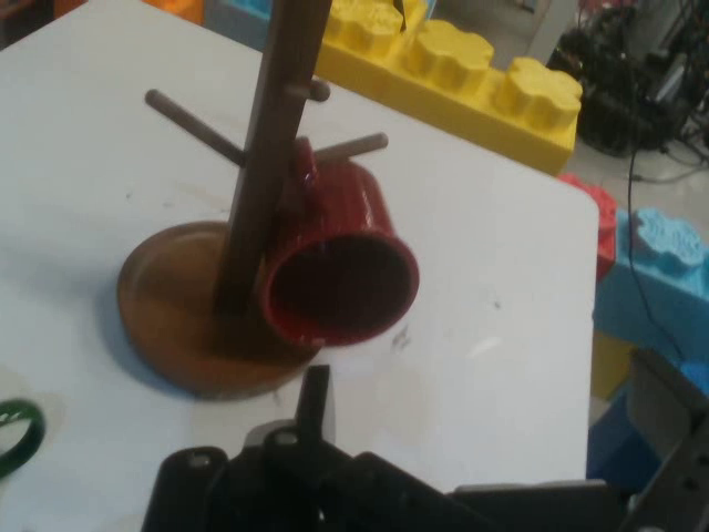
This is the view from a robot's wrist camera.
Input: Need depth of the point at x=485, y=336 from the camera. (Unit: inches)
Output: 21.0
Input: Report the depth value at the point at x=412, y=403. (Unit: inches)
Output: 18.4
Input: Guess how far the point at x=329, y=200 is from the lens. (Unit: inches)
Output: 15.6
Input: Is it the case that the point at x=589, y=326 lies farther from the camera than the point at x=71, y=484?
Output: Yes
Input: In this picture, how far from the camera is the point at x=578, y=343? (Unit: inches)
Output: 21.9
